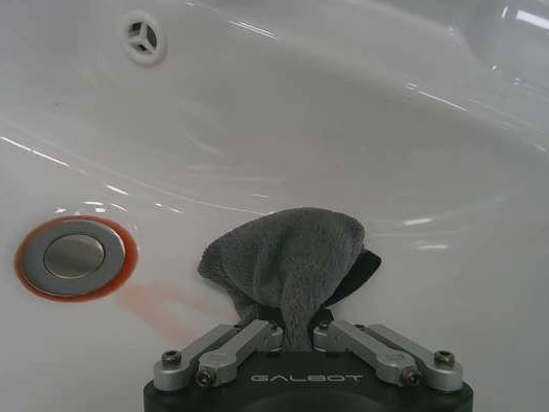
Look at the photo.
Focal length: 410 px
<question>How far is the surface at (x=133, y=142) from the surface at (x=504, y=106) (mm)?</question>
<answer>226 mm</answer>
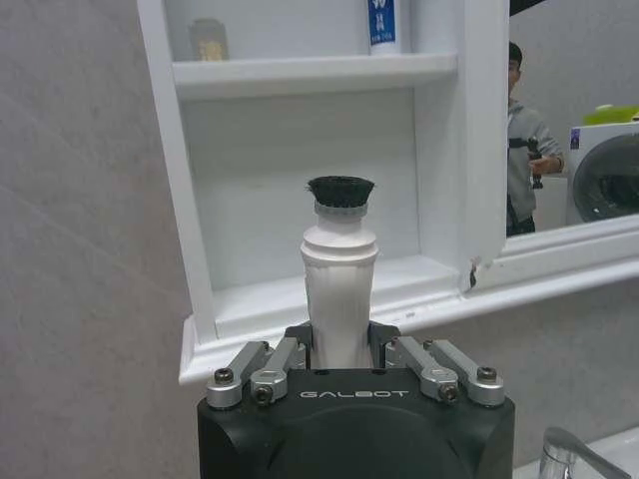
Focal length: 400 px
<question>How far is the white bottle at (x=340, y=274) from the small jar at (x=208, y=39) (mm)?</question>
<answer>291 mm</answer>
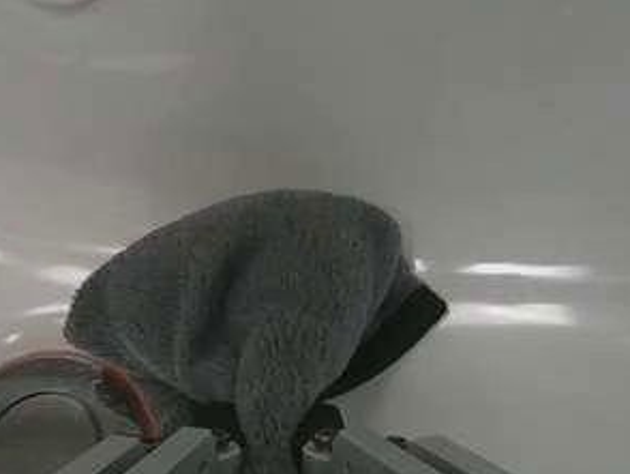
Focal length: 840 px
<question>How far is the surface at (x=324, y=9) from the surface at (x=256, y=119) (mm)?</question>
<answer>38 mm</answer>
